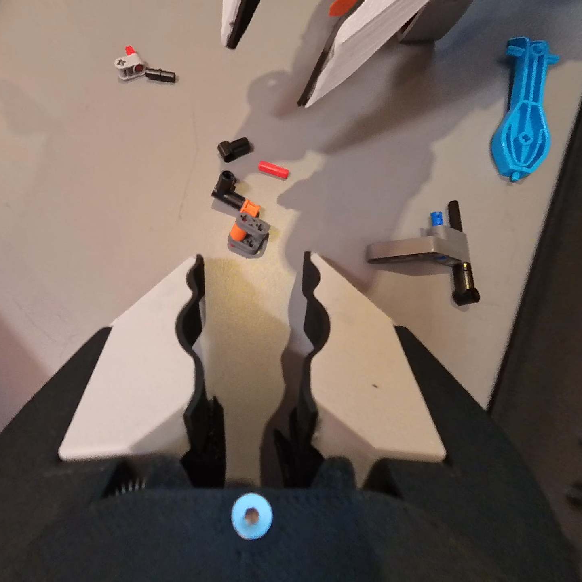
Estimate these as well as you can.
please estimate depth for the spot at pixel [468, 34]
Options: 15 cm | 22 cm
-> 22 cm
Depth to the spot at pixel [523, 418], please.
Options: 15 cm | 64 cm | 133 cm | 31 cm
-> 15 cm
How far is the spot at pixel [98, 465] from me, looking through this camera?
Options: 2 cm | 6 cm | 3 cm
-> 6 cm
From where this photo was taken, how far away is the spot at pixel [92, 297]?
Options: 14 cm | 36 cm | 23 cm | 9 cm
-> 14 cm
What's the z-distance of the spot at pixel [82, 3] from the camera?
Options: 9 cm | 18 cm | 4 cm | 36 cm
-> 18 cm
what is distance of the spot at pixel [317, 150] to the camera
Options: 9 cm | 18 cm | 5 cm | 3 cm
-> 18 cm
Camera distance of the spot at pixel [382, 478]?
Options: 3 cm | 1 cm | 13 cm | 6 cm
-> 6 cm
